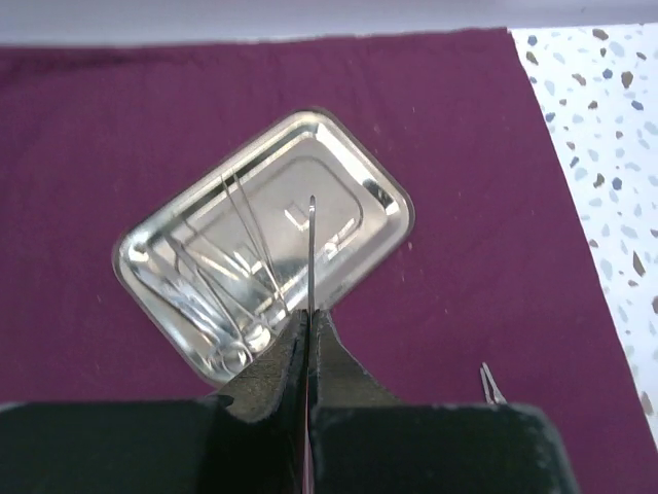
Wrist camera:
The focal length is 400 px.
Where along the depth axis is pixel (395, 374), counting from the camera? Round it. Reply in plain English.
From where the picture was taken, pixel (395, 374) is about 14 inches away.
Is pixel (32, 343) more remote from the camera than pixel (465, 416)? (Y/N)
Y.
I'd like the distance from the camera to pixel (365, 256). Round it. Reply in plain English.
From the viewpoint of this photo, pixel (365, 256) is 15 inches away.
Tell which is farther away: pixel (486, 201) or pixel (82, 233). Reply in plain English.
Between pixel (486, 201) and pixel (82, 233), the greater distance from the camera belongs to pixel (486, 201).
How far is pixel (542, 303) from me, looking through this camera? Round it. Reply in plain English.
Relative to the camera, pixel (542, 303) sits at a depth of 15 inches.
